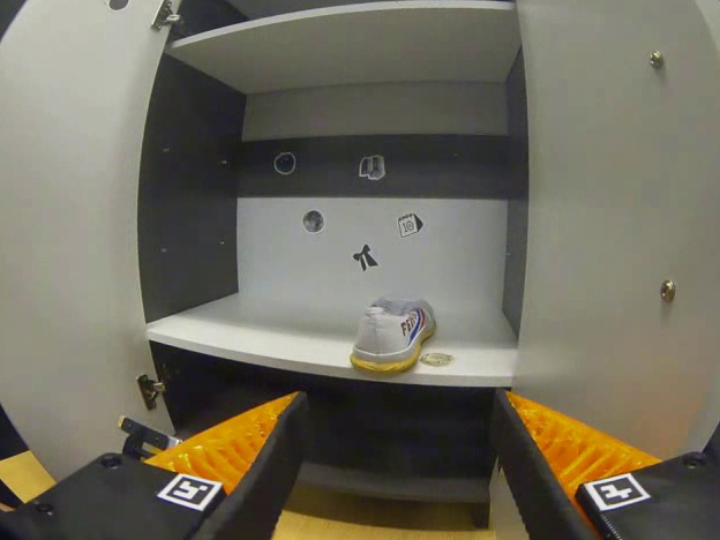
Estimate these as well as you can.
Which one's nearer, the cabinet shelf located at (262, 334) or pixel (591, 59)?
pixel (591, 59)
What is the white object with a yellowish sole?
It is a shoe.
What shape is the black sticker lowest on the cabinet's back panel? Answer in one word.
Bow
Estimate how far from the lens pixel (487, 37) is.
36.6 cm
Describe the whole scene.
An open cabinet with pale doors and dark side panels fills the view, and a single shoe sits on one of its white shelves. Several small stickers decorate the back panel. Two gripper fingers with orange pads reach in from the bottom of the photo.
